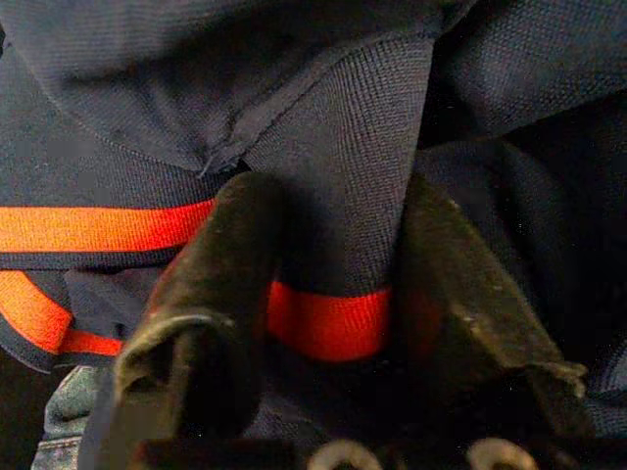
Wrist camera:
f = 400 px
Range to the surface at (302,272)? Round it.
0.08 metres
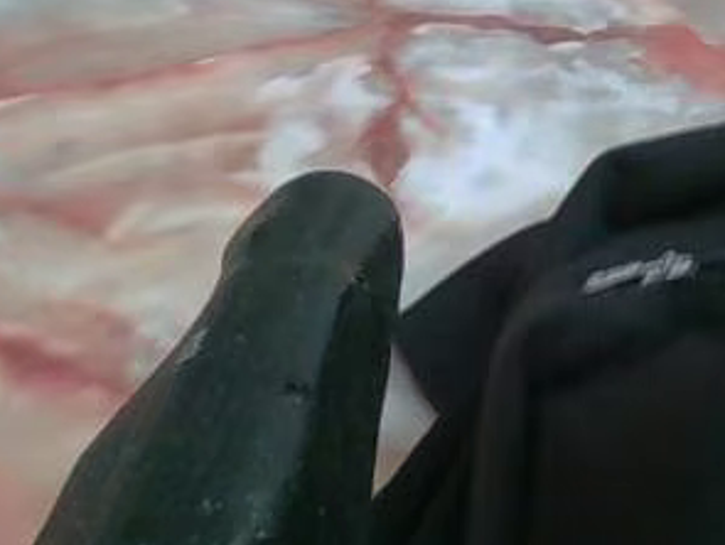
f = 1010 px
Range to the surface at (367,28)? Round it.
0.38 metres
